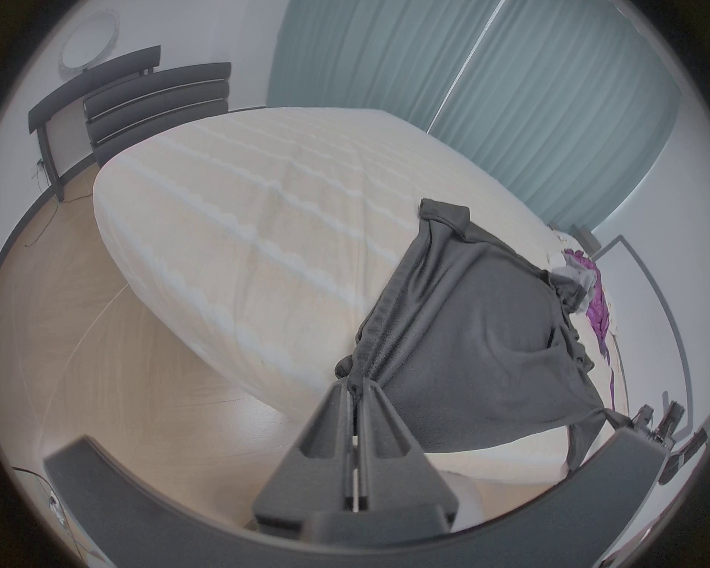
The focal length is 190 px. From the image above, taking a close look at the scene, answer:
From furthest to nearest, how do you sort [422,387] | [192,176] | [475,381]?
[192,176] → [475,381] → [422,387]

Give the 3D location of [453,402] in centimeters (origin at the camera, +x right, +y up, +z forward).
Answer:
(8.5, -10.2, 14.0)

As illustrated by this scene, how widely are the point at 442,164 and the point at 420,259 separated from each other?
57.0cm

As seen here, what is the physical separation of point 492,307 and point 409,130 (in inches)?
38.39

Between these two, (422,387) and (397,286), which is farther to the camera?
(397,286)

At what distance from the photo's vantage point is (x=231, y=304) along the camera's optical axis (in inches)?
5.41

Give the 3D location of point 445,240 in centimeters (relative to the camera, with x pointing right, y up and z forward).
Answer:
(12.6, 6.1, 25.3)

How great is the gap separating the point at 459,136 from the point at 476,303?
1597mm

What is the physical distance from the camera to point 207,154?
0.214m

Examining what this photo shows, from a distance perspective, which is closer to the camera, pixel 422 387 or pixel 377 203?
pixel 422 387

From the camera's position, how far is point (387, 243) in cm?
22.3

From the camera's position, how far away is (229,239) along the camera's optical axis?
0.523 feet

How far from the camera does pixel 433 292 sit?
7.83 inches

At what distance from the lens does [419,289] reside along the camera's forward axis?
19.3cm

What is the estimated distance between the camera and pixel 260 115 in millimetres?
360

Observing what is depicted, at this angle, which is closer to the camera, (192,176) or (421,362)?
(421,362)

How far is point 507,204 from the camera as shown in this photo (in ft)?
2.150

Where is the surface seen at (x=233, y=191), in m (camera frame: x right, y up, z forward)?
(-0.142, 0.107, 0.190)

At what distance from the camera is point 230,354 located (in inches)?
5.61

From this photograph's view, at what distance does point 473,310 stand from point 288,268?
209 millimetres

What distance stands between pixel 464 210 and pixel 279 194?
0.923 feet

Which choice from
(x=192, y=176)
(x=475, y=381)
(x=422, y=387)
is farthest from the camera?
(x=192, y=176)
